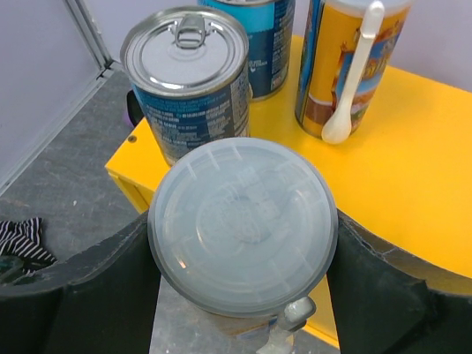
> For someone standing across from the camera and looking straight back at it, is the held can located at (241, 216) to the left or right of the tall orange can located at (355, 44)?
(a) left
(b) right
b
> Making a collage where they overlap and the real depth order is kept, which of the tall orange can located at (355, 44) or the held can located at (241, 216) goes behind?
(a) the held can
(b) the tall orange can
b
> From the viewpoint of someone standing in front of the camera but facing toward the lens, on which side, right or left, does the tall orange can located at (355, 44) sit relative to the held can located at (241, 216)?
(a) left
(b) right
a
